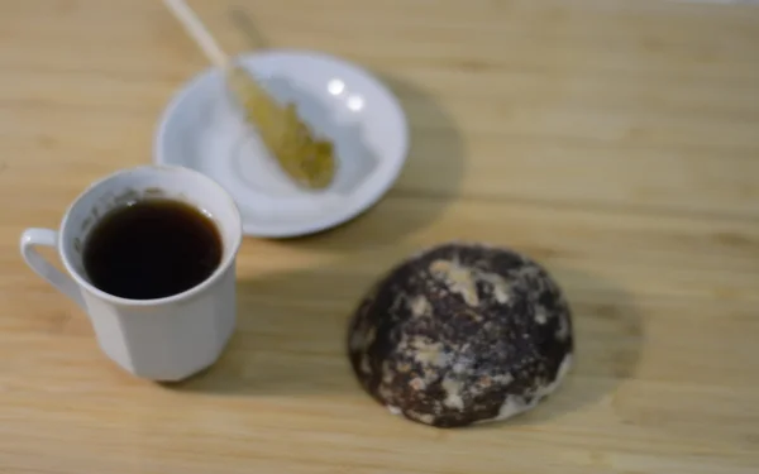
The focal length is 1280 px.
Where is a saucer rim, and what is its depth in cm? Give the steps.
Position in the image: (327, 218)
Opposite edges: (165, 106), (400, 172)
Size in pixels = √((400 − 165)² + (172 − 106)²) = 244 px
Actual size ≈ 10.8 cm
Distance from the camera = focal length × actual size / size in pixels = 1280 × 10.8 / 244 = 56.7 cm
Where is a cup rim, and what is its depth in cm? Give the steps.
Position in the image: (166, 298)
Opposite edges: (58, 252), (242, 231)
Size in pixels = √((242 − 58)² + (252 − 231)²) = 185 px
Actual size ≈ 6.8 cm
Distance from the camera = focal length × actual size / size in pixels = 1280 × 6.8 / 185 = 47.0 cm
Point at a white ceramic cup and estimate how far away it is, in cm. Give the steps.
Position in the image: (147, 320)
Opposite edges: (99, 181), (197, 370)
Size in pixels = √((197 − 99)² + (370 − 181)²) = 213 px
Actual size ≈ 8.1 cm
Distance from the camera = focal length × actual size / size in pixels = 1280 × 8.1 / 213 = 48.7 cm
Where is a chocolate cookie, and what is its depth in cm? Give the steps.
Position in the image: (462, 336)
Opposite edges: (351, 349), (571, 321)
Size in pixels = √((571 − 351)² + (349 − 321)²) = 222 px
Actual size ≈ 8.8 cm
Distance from the camera = focal length × actual size / size in pixels = 1280 × 8.8 / 222 = 50.7 cm
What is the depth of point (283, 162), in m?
0.572
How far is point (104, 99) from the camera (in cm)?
62.0
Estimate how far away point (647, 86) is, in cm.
64.6
